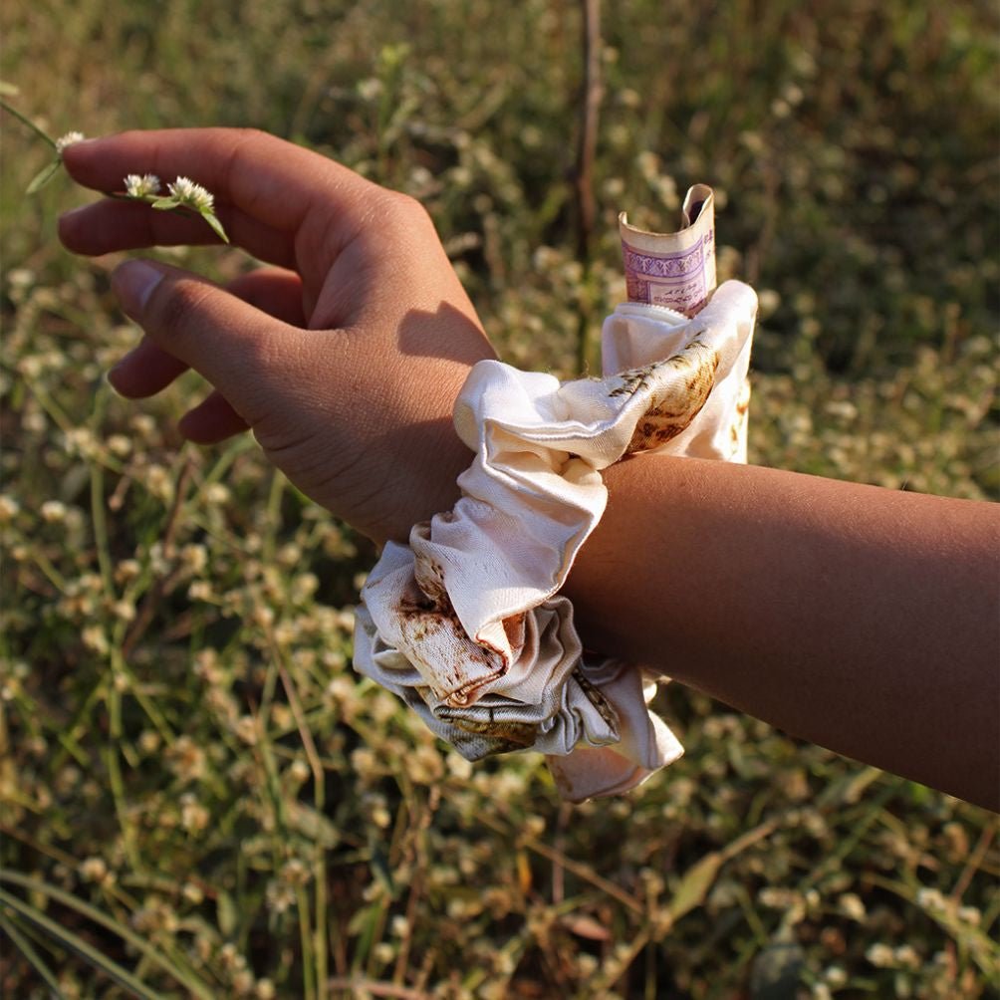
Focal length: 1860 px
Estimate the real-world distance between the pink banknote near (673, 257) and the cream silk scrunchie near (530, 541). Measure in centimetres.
8.5 cm.
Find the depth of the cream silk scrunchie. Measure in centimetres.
44.2 cm.
